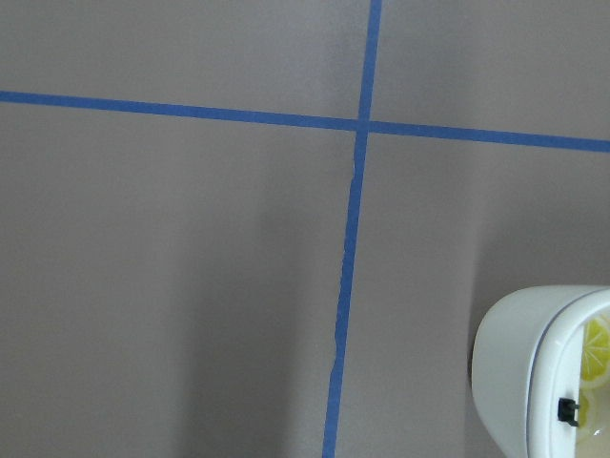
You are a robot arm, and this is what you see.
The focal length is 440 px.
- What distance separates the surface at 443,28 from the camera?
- 38.2 cm.
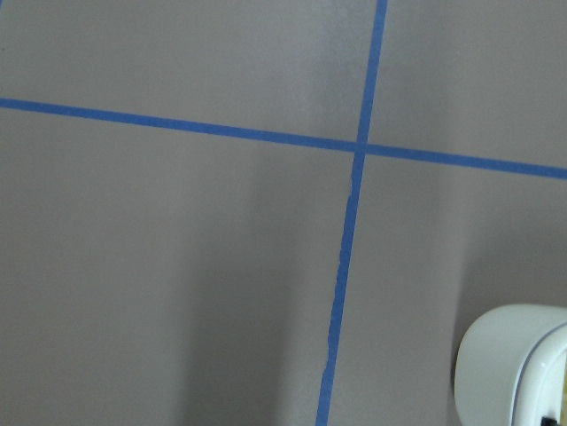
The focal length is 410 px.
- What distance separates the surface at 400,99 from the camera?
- 38.6 cm.
